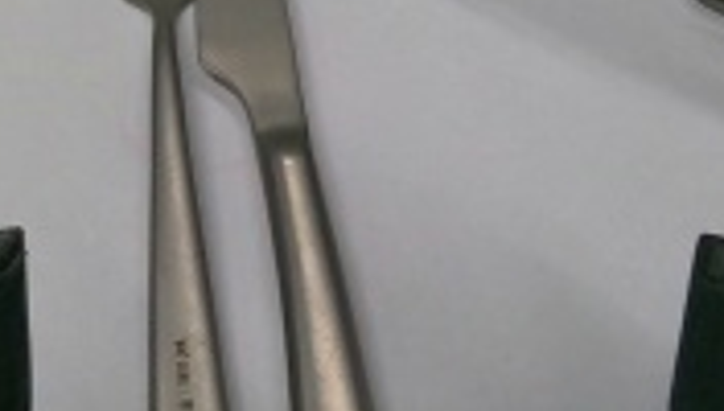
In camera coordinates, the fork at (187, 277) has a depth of 6.2in.
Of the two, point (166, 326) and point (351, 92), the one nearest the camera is point (166, 326).
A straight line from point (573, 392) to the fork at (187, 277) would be 2.7in long.
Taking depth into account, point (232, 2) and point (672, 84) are 3.8in apart.
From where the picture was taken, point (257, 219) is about 6.6in away.
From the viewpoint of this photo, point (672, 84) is 7.4in away.
